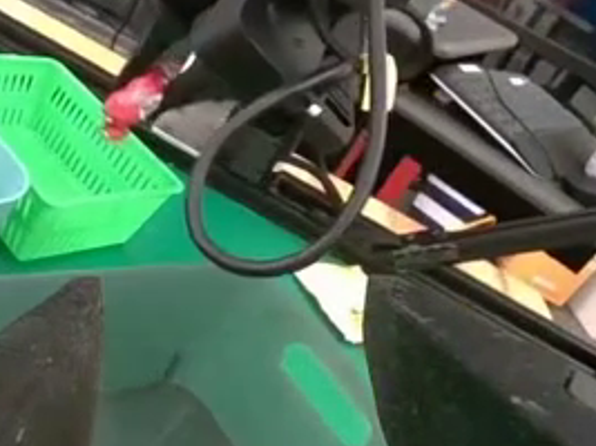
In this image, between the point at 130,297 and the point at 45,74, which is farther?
the point at 45,74

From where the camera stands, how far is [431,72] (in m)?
0.970

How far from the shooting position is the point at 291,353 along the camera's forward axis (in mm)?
360

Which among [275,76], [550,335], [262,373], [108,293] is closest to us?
[108,293]

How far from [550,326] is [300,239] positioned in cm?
24.6

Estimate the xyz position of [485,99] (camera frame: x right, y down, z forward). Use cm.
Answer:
(23.5, -16.2, 99.7)

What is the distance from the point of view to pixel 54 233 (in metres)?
0.383

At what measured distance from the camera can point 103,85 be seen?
61.6 cm

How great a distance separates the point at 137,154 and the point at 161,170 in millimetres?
22

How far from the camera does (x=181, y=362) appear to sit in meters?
0.377

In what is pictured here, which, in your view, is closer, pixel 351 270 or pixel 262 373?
pixel 262 373

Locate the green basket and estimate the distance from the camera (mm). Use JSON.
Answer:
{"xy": [63, 137], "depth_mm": 485}

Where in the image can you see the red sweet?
(130, 105)

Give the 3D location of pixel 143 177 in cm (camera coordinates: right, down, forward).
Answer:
(-10.0, -2.9, 45.7)

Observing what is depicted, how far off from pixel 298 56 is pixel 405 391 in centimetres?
25.7

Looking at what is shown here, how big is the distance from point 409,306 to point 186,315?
0.885 feet

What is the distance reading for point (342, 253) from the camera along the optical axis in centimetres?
61.8

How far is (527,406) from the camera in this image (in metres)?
0.071

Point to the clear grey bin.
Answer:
(164, 418)

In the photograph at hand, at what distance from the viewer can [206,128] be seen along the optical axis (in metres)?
0.634
